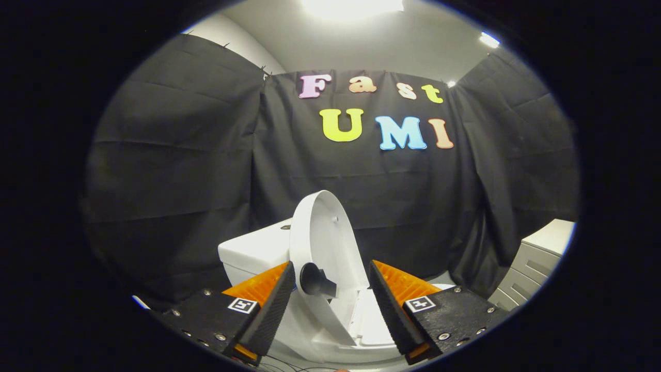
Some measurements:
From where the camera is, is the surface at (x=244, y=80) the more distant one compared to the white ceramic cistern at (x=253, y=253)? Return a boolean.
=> true
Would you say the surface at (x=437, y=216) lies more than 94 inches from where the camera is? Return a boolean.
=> false
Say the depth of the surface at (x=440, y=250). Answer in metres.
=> 1.055 metres
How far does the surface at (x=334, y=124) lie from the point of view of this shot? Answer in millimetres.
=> 1153 millimetres
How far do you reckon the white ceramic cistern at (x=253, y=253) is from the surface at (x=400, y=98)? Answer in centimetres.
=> 154.0 centimetres
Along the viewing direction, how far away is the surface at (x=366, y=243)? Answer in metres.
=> 1.105 metres
